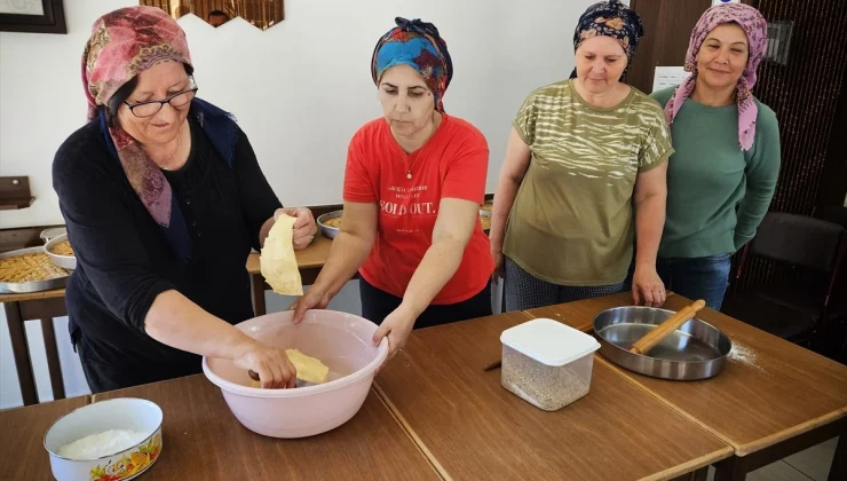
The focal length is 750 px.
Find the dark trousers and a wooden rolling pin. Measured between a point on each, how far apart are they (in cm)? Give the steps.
Dark trousers: at (430, 315), depth: about 235.7 cm
Wooden rolling pin: at (666, 328), depth: about 197.9 cm
Gap in the image plane: about 61.9 cm
Depth gap = 235.7 - 197.9 = 37.8 cm
Distance = sqrt(gap in the image plane^2 + depth gap^2) = sqrt(61.9^2 + 37.8^2) = 72.5 cm
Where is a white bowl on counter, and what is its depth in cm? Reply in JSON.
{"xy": [313, 399], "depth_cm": 156.3}
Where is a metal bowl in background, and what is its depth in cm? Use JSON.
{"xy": [667, 355], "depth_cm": 201.9}
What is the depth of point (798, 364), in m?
1.997
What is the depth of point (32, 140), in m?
3.159
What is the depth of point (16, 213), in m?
3.213
